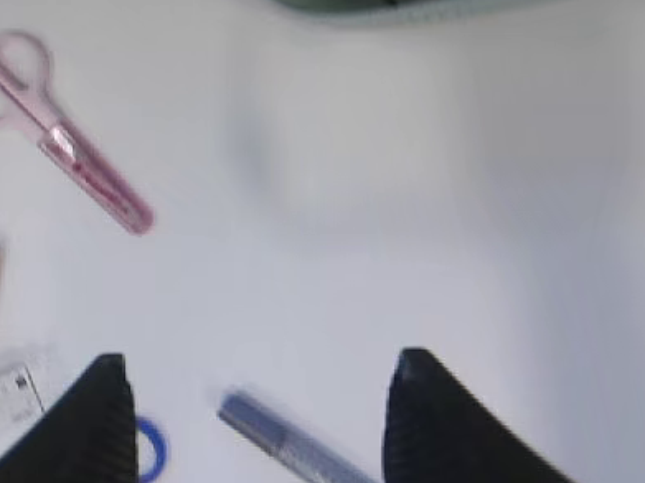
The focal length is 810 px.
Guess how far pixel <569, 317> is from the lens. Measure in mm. 353 millimeters
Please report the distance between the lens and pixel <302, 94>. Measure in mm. 363 millimeters
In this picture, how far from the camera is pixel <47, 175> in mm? 387 millimeters
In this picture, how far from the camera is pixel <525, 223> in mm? 353 millimeters
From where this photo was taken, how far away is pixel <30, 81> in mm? 383 millimeters
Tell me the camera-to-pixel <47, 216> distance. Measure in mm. 388 millimeters
